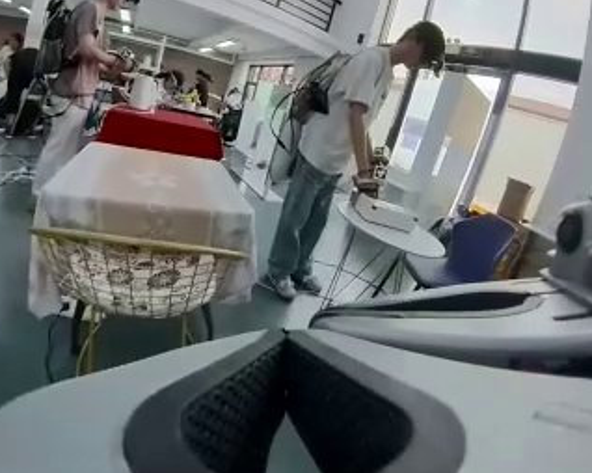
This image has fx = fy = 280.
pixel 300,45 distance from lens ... 4.35 meters
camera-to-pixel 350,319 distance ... 0.10 meters
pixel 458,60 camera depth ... 3.24 meters
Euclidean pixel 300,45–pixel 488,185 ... 3.88 meters
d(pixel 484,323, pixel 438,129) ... 3.14 meters
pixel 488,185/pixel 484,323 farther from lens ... pixel 488,185
